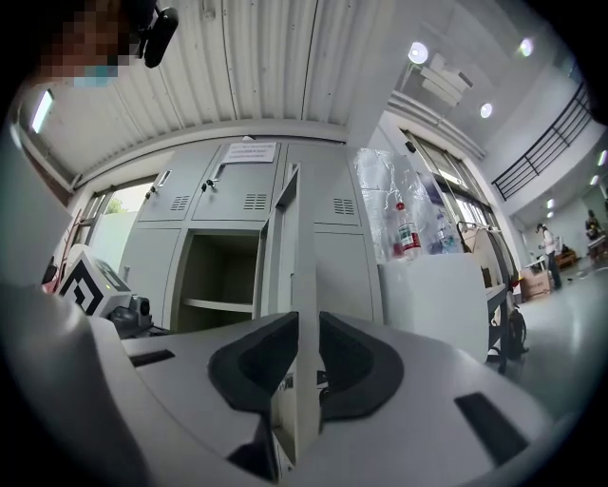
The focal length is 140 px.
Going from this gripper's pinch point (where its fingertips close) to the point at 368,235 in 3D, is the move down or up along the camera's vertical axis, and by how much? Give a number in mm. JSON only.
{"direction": "up", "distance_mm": 74}

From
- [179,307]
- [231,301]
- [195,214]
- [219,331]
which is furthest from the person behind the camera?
[231,301]

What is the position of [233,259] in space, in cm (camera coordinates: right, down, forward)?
(-40.1, 9.5, 74.6)

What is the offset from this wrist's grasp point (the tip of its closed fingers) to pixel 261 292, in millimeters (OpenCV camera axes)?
(-98, 68, 219)

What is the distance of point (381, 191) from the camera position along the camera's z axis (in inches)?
22.38

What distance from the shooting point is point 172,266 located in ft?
1.077

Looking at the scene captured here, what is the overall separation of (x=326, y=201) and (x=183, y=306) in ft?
1.851

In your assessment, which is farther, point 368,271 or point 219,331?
point 368,271

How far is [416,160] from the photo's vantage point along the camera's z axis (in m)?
1.546

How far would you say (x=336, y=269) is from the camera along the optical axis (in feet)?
1.250

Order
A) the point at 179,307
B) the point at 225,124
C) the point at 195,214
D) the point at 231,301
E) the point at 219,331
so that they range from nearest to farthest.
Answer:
the point at 219,331 → the point at 179,307 → the point at 195,214 → the point at 231,301 → the point at 225,124

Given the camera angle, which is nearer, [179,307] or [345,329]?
[345,329]

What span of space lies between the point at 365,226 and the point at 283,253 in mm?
324

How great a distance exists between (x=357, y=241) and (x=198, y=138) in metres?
1.920

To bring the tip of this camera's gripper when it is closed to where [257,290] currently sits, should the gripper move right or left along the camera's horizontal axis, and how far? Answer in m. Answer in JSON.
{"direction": "left", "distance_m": 0.109}

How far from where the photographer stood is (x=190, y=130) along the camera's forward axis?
1118 millimetres

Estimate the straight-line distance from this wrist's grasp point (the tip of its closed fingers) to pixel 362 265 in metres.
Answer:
0.334

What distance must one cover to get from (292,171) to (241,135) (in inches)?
51.85

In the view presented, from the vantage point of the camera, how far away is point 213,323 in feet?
1.647

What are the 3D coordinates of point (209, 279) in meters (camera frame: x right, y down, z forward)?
(-0.399, 0.154, 0.522)

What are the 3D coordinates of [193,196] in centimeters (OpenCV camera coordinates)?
(-40.1, -16.4, 42.4)

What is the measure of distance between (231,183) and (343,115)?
158.1cm

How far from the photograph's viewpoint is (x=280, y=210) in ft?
0.884

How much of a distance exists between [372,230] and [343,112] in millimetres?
1547

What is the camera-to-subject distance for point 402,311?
0.325 m

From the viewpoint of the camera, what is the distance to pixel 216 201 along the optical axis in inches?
16.72

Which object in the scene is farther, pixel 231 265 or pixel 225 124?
pixel 225 124
